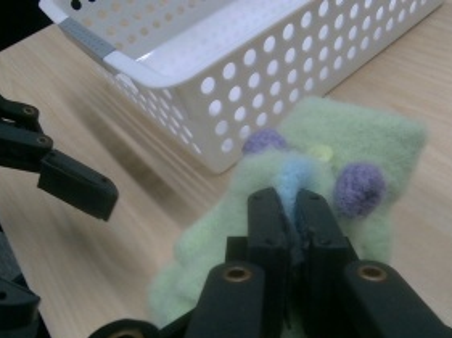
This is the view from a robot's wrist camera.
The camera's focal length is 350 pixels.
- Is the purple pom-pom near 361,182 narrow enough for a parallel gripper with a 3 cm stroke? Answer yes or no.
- yes
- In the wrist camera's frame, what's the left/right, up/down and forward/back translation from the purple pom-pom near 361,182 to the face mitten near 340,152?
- left 0.2 cm / up 1.0 cm / forward 1.5 cm
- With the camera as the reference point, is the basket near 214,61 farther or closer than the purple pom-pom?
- farther
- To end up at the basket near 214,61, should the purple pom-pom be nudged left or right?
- left
